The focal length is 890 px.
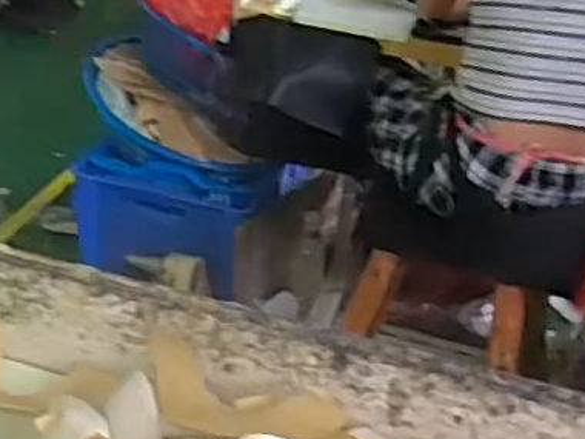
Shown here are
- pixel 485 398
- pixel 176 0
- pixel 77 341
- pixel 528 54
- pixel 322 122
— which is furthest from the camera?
pixel 176 0

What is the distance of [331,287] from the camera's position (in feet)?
6.486

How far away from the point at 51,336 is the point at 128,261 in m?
1.179

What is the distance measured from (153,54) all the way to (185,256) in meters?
0.439

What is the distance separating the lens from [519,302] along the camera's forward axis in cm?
142.8

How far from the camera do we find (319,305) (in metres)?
1.970

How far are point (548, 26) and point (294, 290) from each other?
86.4 centimetres

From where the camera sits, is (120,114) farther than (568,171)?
Yes

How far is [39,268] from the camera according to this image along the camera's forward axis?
67.1cm

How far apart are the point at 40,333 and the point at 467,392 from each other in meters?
0.330

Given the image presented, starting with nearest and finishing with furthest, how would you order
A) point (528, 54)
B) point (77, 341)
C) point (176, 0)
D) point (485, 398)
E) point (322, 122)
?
1. point (485, 398)
2. point (77, 341)
3. point (528, 54)
4. point (322, 122)
5. point (176, 0)

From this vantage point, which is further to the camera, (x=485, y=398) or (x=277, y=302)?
(x=277, y=302)

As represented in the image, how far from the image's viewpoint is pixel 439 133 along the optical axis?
1378mm

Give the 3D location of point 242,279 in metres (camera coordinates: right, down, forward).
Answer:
(-0.105, 0.127, 1.854)

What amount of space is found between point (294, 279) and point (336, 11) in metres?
0.609

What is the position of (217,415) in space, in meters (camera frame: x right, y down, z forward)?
(-0.052, 0.137, 0.616)

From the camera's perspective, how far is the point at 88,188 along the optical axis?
1880 millimetres

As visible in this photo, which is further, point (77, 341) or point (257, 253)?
point (257, 253)

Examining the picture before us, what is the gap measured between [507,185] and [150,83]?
845 millimetres

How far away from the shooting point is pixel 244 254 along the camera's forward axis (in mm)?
1823

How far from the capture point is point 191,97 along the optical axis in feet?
6.003

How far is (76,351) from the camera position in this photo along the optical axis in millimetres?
687

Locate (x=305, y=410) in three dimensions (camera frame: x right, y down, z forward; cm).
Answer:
(0.9, 13.5, 61.9)
